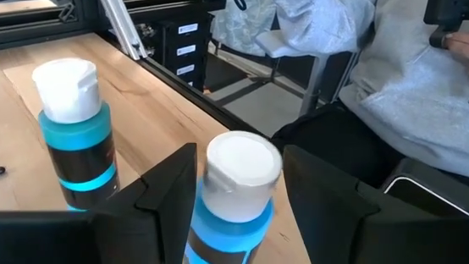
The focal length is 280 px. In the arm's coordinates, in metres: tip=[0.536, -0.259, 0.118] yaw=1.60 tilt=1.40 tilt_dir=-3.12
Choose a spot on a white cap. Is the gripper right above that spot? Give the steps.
White cap: at (236, 184)
Going straight down, the gripper lands at: (243, 161)
Error right in the picture: about -0.005 m
Error up in the picture: about -0.019 m
Picture right, in the arm's axes = (cos(yaw), sin(yaw)) = (cos(1.60), sin(1.60)) = (-0.029, 1.000)
Picture up, in the arm's axes = (-sin(yaw), cos(yaw)) = (-1.000, -0.029)
Move = error right * picture right + error up * picture up = -0.005 * (-0.029, 1.000) + (-0.019) * (-1.000, -0.029) = (0.019, -0.004) m
Goal = tip + move = (0.536, -0.259) + (0.019, -0.004) = (0.555, -0.263) m
Length of the move = sqrt(0.019^2 + (-0.004)^2) = 0.019 m
Lined up (within 0.02 m)? 0.019 < 0.02, so yes
